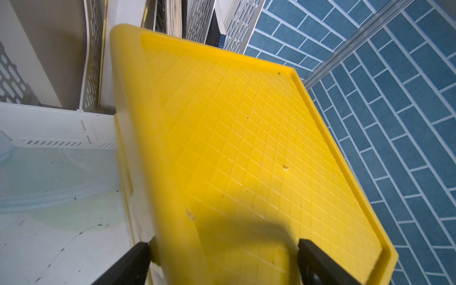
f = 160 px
* **remaining stroke from the fingertips to the pulled-out yellow plastic drawer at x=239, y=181:** 1.4 cm.
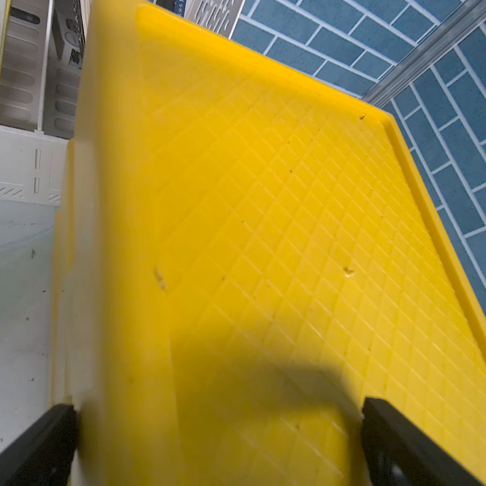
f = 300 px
* **remaining stroke from the fingertips to the pulled-out yellow plastic drawer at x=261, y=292:** 1.1 cm.
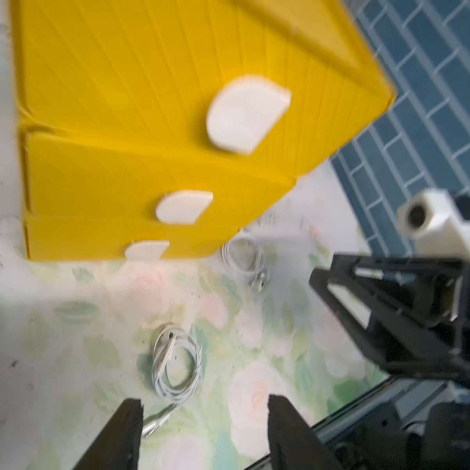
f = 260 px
* **remaining stroke from the fingertips to the yellow drawer at x=88, y=178:** 8.6 cm.
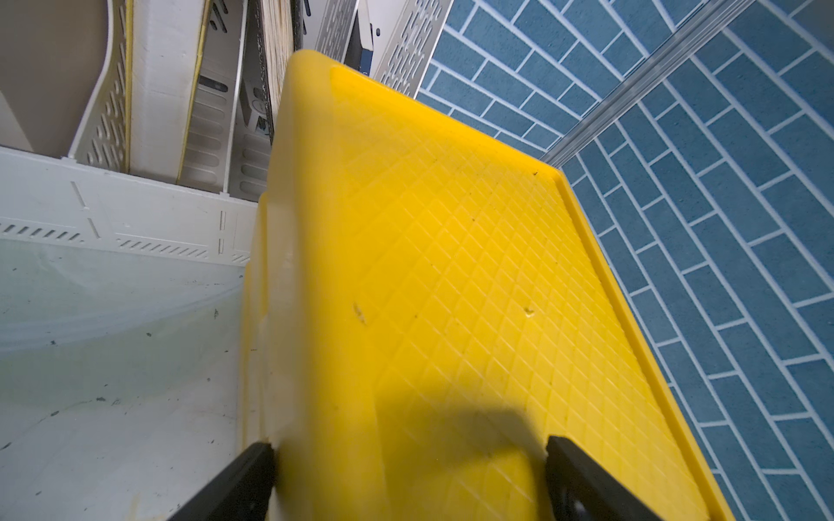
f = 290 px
* **remaining stroke from the fingertips to the pulled-out yellow plastic drawer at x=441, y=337:** 1.4 cm.
